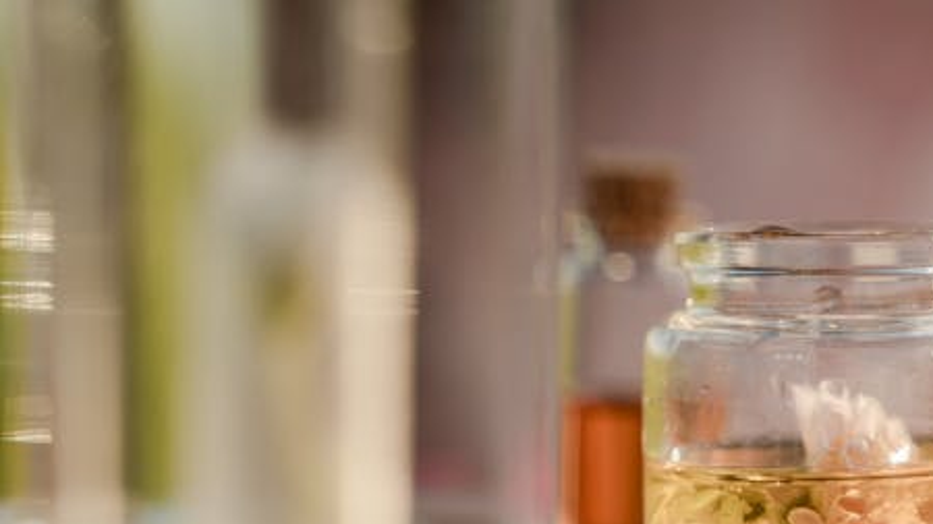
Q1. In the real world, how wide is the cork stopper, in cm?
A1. 1.6

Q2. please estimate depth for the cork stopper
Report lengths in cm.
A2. 50.2

